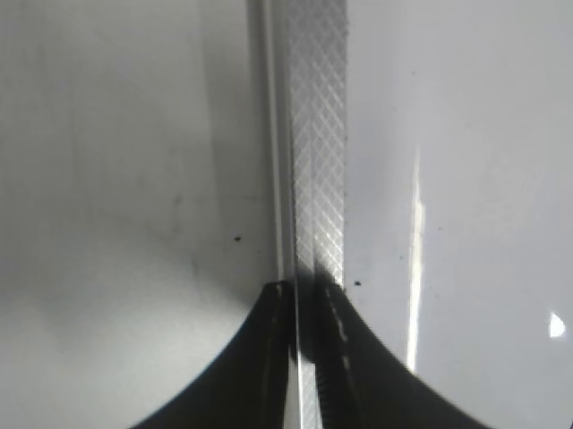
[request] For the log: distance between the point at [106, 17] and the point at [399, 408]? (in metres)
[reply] My estimate is 0.093 m.
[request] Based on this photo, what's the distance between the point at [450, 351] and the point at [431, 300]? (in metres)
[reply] I'd say 0.024 m.
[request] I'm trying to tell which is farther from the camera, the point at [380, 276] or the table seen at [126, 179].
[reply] The point at [380, 276].
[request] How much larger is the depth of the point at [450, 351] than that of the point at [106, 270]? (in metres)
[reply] The point at [450, 351] is farther by 0.039 m.
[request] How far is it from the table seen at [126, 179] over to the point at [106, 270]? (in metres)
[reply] My estimate is 0.025 m.
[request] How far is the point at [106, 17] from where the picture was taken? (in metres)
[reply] Looks like 0.094 m.
